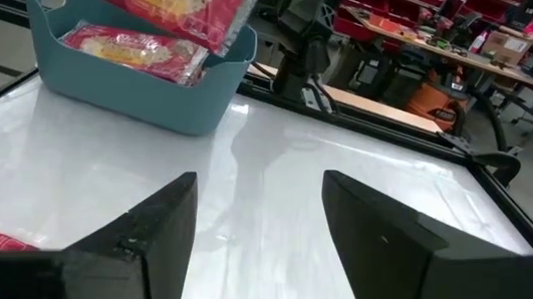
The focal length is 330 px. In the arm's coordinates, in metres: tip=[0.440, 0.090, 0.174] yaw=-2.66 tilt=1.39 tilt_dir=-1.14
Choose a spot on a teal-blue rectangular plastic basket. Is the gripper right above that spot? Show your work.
Teal-blue rectangular plastic basket: pixel (138, 86)
Where the gripper would land: below the picture
Gap right in the picture ≈ -0.089 m
Gap up in the picture ≈ 0.253 m
Picture right, in the arm's axes = (cos(yaw), sin(yaw)) = (cos(-2.66), sin(-2.66)) = (-0.886, -0.463)
Picture up, in the arm's axes = (-sin(yaw), cos(yaw)) = (0.463, -0.886)
Move = gap right * picture right + gap up * picture up = -0.089 * (-0.886, -0.463) + 0.253 * (0.463, -0.886) = (0.196, -0.183) m
New position = tip + move = (0.440, 0.090) + (0.196, -0.183) = (0.636, -0.093) m
Distance to move = sqrt(0.196^2 + (-0.183)^2) = 0.268 m
Lined up (within 0.02 m)? 0.268 >= 0.02, so no
